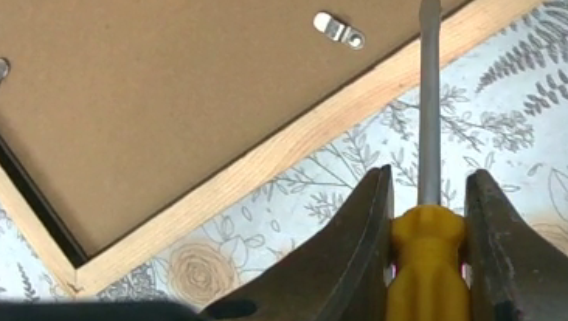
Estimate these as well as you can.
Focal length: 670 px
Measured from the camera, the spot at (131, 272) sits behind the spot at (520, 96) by 117 millimeters.
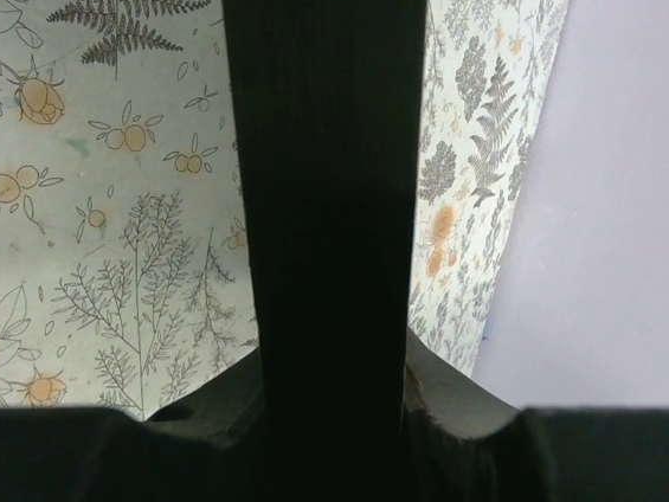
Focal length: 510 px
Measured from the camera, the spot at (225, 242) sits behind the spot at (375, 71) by 246 millimeters.
